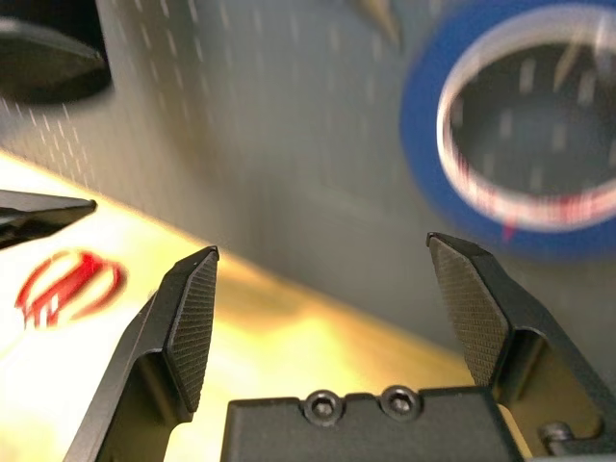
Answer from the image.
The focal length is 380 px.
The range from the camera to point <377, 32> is 21.6 centimeters.
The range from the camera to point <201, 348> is 10.5 centimeters.
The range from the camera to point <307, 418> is 6.2 centimeters.
